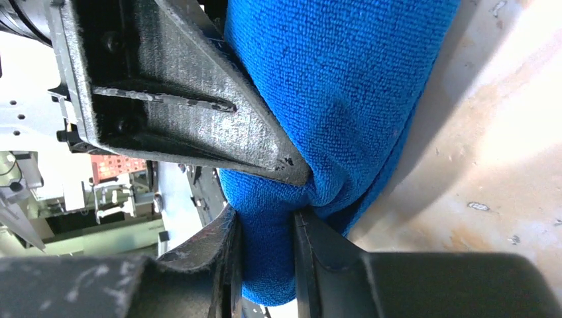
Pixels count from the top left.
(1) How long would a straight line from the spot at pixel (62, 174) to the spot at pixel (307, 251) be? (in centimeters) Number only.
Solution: 362.9
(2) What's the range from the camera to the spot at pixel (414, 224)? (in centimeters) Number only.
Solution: 11.3
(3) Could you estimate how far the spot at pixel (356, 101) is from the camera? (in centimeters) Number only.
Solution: 8.4
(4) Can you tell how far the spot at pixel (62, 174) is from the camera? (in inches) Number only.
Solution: 114.9
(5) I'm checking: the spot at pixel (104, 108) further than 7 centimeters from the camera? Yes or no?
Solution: Yes
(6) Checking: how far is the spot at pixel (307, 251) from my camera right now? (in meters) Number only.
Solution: 0.084
